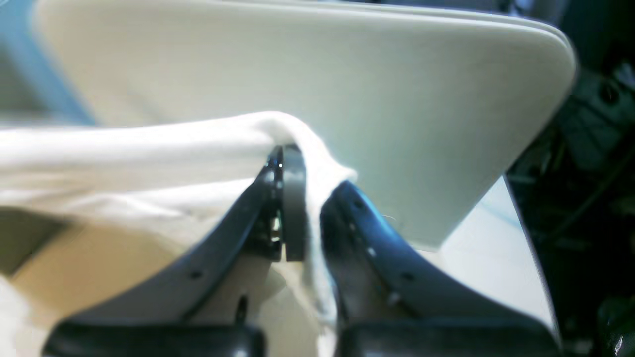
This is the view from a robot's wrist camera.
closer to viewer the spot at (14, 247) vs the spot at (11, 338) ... the spot at (11, 338)
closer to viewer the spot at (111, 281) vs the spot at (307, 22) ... the spot at (307, 22)
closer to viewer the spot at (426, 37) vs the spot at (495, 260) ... the spot at (426, 37)
